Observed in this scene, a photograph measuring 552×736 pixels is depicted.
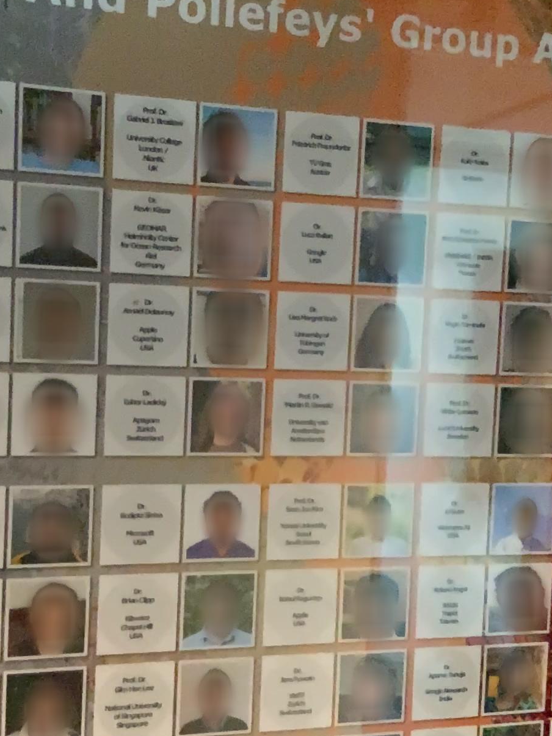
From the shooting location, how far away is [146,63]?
836 millimetres

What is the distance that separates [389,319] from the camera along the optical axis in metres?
0.92

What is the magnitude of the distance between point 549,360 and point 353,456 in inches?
8.8

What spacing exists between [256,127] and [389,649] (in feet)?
1.64

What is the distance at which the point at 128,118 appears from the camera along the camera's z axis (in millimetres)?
835

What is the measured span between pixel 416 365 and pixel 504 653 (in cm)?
30

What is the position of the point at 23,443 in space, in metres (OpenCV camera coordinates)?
(-0.21, 0.06, 0.83)

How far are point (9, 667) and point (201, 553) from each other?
19cm

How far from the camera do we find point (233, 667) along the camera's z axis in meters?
0.89

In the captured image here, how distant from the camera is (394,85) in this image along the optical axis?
0.90 meters

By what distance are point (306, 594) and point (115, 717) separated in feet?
0.67

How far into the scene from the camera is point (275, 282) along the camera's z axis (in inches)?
34.7

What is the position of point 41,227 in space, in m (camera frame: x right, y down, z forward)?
(-0.20, -0.12, 0.82)

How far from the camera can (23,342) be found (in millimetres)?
820

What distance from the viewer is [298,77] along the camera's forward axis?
877 millimetres

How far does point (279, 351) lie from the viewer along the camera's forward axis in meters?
0.89

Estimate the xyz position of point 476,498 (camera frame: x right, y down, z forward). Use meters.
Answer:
(0.19, 0.13, 0.96)
